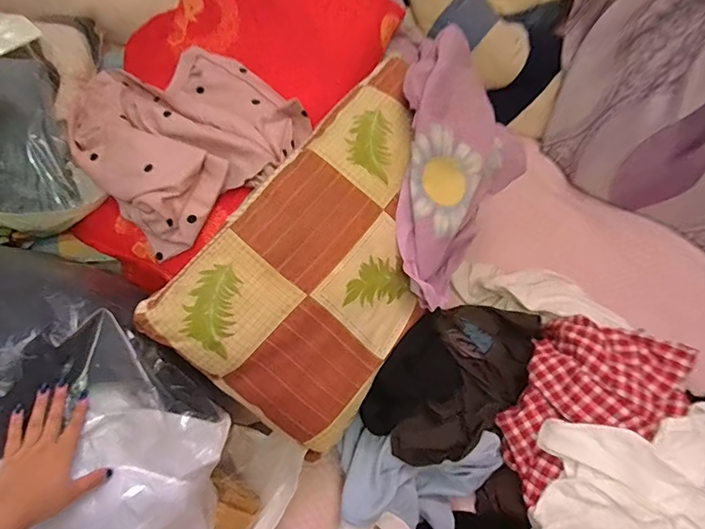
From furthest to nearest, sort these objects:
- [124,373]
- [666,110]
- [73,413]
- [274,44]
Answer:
[666,110] > [274,44] > [124,373] > [73,413]

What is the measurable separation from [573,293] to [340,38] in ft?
2.027

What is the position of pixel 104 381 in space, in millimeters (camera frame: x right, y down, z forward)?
(-327, 154, 585)

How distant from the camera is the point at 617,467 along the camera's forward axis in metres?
0.670

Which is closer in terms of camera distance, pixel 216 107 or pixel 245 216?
pixel 245 216

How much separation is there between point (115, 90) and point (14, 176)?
0.709 ft

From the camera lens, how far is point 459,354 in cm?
75.7

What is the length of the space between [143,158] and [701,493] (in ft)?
2.988

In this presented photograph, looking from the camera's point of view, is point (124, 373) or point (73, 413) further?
point (124, 373)

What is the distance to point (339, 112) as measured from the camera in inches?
28.19

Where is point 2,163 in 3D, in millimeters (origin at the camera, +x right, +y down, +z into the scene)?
(-555, -160, 690)

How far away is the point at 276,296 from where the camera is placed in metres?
0.607

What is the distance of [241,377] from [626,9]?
1006 millimetres

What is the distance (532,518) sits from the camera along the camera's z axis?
708mm

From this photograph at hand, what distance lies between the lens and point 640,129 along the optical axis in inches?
36.61

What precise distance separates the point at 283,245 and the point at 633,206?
0.781 meters

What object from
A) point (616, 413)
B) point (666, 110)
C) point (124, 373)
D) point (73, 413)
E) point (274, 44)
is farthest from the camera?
point (666, 110)

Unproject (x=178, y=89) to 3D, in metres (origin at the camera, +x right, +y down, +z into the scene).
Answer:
(-0.304, -0.305, 0.785)

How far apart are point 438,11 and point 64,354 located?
39.51 inches

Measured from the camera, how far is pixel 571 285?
886mm

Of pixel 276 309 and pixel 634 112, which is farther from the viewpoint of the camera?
pixel 634 112

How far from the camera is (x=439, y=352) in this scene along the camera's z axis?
0.732 meters

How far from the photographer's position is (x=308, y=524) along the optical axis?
0.743 metres
